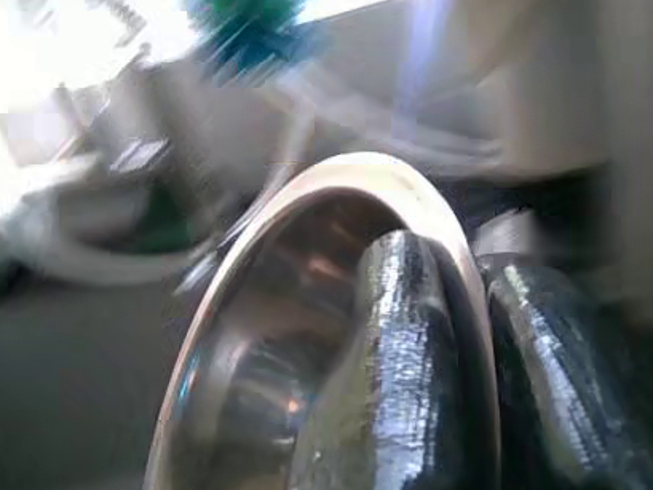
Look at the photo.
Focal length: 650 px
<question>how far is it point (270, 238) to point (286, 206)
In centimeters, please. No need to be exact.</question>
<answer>1 cm.</answer>
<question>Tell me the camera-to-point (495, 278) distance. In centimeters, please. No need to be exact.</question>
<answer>8 cm.</answer>
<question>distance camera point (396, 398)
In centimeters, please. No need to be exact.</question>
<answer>6 cm.</answer>
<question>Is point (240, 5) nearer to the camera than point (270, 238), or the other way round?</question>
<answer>Point (270, 238).</answer>
